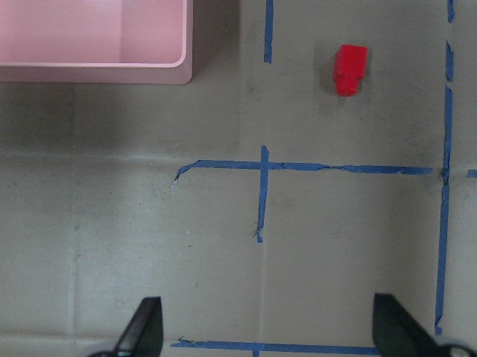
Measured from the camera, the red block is 42 centimetres away.
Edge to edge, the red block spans 4 centimetres.
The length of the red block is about 6 centimetres.
